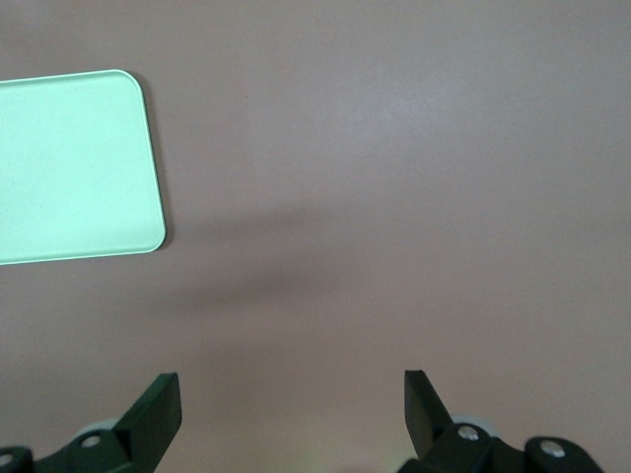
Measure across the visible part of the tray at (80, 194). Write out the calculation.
Real size ≈ 26.6 cm
Edges: (68, 75), (83, 256)
Size in pixels = √((83 - 68)² + (256 - 75)²) = 182 px
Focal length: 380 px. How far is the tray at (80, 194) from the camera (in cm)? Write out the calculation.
Distance = focal length · real size / size in pixels = 380 · 26.6 / 182 = 55.5 cm
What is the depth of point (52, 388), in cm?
64.6
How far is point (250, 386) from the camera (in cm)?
63.2
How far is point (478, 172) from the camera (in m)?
0.551
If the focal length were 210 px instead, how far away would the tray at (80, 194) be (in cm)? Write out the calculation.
Distance = focal length · real size / size in pixels = 210 · 26.6 / 182 = 30.7 cm
